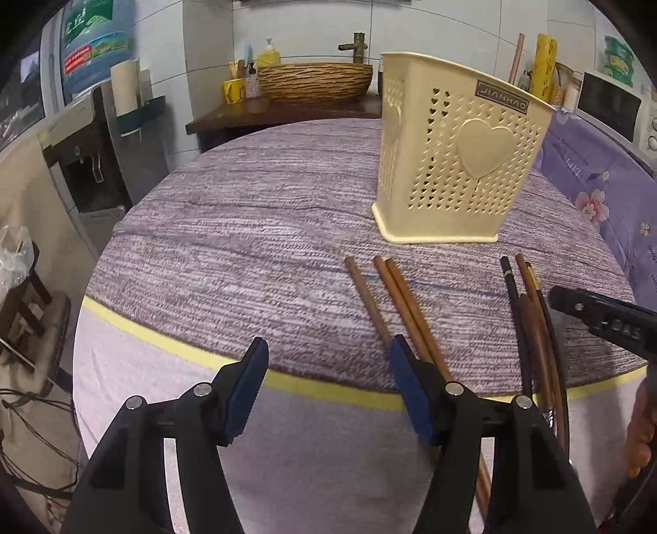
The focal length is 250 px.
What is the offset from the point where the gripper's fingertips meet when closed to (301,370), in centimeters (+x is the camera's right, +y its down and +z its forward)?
(-1.6, 2.1, 0.9)

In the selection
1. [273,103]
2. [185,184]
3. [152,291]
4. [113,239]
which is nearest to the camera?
[152,291]

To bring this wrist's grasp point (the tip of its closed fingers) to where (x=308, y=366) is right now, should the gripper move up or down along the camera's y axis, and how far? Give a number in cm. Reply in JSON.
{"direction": "down", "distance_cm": 1.8}

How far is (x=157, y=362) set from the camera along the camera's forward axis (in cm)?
13.5

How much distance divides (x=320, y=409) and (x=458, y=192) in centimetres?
18.5

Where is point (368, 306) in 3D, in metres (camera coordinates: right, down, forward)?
(0.026, 0.021, 0.168)

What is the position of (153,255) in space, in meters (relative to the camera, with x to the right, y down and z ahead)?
(-0.168, -0.019, 0.199)

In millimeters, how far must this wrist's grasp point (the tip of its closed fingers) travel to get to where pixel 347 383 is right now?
29

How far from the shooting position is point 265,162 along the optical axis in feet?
1.065

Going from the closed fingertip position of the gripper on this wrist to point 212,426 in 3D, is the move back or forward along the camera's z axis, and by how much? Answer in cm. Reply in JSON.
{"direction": "back", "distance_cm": 7.3}

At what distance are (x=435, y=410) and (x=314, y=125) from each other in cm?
53.0

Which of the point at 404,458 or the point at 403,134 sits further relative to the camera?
the point at 403,134

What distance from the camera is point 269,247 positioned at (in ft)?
0.680

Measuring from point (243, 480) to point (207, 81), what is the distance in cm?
105.7

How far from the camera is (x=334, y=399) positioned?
0.129 meters

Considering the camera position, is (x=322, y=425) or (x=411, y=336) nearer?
(x=322, y=425)

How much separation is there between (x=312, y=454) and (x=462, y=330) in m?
0.126

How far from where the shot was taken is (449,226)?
20.6 cm

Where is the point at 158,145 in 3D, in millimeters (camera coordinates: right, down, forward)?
(-622, -476, 670)

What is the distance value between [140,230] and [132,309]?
0.384 ft

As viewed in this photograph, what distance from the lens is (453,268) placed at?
195 millimetres

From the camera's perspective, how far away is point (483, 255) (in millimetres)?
207

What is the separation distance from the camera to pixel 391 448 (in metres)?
0.109

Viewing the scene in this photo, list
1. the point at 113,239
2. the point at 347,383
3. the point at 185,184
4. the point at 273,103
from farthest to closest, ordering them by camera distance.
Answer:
the point at 273,103, the point at 185,184, the point at 113,239, the point at 347,383

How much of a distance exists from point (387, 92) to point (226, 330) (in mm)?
208

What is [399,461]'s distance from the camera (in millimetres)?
103

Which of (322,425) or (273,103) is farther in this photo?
(273,103)
